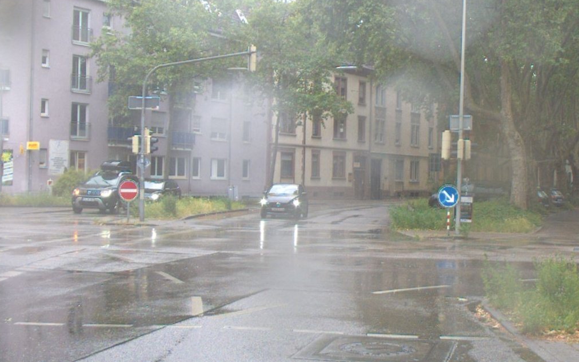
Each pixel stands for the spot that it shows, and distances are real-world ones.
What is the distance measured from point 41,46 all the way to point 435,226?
30.7 metres

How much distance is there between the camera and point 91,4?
188ft

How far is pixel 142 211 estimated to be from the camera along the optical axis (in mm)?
35465

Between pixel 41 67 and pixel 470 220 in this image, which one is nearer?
pixel 470 220

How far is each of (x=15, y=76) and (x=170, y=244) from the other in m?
27.4

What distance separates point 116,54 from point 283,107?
20.0 m

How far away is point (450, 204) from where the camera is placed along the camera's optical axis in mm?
27451

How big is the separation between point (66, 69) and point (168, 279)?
28775mm

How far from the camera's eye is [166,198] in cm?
3555

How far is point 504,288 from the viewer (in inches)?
438

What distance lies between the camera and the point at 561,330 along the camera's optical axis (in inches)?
359

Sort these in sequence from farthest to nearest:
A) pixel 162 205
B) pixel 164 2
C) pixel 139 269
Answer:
pixel 164 2, pixel 162 205, pixel 139 269

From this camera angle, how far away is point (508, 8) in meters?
34.5

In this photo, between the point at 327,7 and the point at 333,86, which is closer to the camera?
the point at 327,7

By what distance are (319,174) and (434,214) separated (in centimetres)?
4718

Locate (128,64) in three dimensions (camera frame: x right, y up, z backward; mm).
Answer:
(-9059, 6257, -52839)

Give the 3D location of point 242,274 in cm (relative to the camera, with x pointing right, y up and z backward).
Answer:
(-70, -131, -1375)

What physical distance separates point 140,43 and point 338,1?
18885mm

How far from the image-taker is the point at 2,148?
5365 centimetres

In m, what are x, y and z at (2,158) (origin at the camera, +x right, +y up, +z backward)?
(-16.37, 1.25, -53.73)

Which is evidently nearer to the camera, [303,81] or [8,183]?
[8,183]

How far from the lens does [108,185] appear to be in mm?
29966

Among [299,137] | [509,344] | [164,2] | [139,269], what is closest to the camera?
[509,344]
